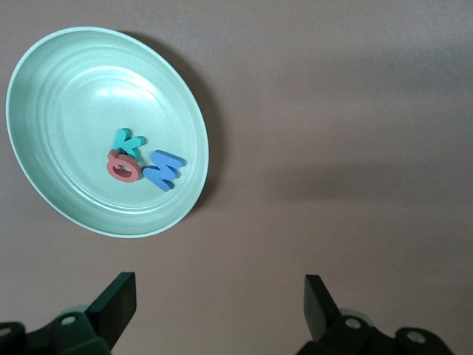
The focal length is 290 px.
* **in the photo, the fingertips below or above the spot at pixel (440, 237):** below
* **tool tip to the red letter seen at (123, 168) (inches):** 7.1
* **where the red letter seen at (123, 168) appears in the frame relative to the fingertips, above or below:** above
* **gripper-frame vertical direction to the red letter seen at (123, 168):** up
